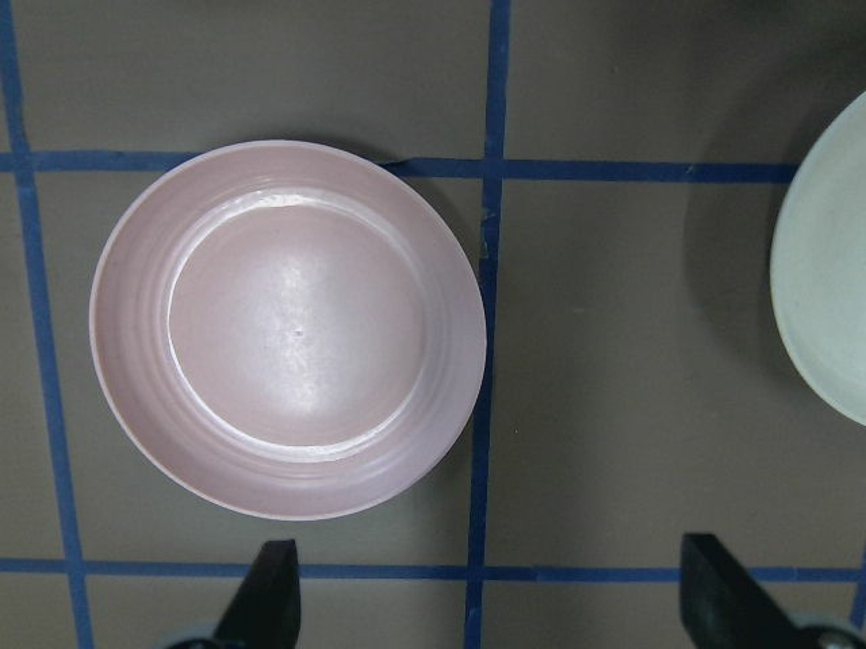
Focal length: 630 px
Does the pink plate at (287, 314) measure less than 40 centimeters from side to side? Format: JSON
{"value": true}

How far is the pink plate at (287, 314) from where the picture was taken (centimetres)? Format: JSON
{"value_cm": 34.3}

